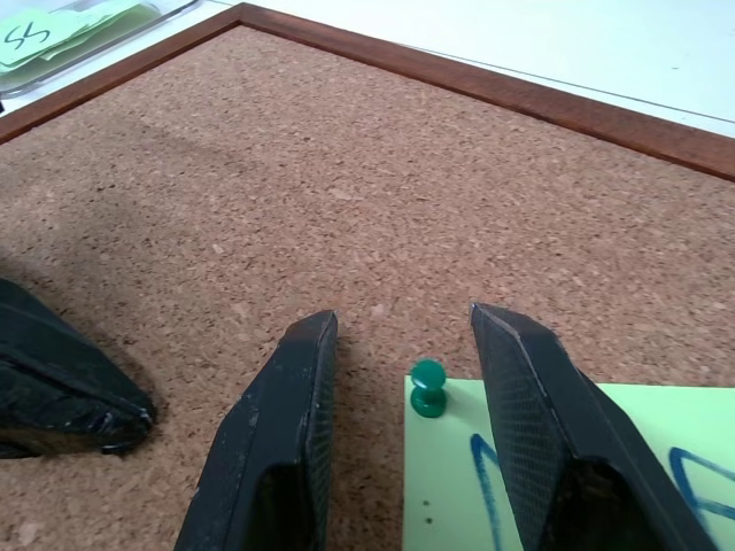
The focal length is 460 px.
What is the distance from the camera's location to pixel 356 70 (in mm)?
192

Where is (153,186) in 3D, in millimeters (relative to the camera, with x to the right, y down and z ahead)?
(-72, -31, 154)

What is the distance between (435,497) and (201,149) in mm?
140

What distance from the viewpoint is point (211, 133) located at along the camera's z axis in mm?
171

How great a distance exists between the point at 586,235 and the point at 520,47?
0.444ft

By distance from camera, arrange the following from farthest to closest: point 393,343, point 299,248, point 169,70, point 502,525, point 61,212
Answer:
point 169,70 → point 61,212 → point 299,248 → point 393,343 → point 502,525

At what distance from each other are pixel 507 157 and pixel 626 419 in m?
0.103

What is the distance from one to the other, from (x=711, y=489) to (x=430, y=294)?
6.6cm

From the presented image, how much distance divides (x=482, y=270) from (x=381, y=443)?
51 mm

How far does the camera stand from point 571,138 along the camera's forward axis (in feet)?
0.487

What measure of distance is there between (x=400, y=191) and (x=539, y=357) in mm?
82

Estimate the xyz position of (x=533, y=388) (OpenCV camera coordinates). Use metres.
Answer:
(0.025, 0.016, 0.066)

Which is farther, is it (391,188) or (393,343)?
(391,188)

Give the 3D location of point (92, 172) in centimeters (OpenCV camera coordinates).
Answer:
(-9.8, -3.8, 16.4)

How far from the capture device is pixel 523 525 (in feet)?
0.240

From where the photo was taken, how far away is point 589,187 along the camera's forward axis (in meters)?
0.133

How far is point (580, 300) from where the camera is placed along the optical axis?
0.109 m

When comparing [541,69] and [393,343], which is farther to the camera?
[541,69]

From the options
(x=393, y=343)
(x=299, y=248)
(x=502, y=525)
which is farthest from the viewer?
(x=299, y=248)

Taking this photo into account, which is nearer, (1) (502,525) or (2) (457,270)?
(1) (502,525)

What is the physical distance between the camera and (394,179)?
14.3 cm

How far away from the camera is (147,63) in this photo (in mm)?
213

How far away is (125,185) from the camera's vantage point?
6.17 inches
